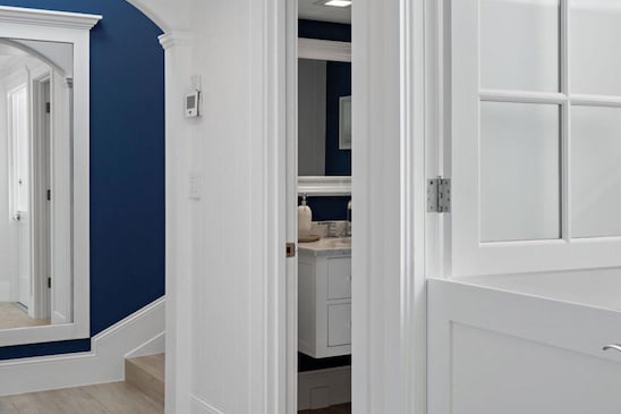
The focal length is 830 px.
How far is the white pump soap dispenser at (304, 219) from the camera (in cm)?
454.3
